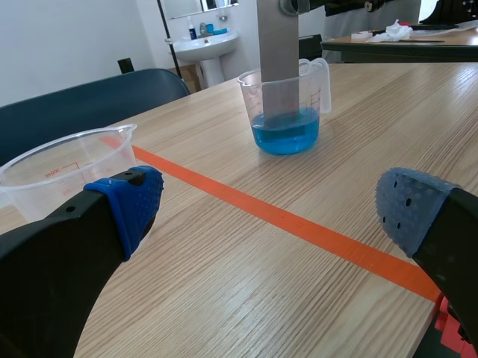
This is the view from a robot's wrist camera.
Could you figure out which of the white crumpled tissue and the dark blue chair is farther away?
the white crumpled tissue
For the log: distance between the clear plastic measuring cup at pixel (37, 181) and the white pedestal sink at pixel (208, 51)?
220.4 cm
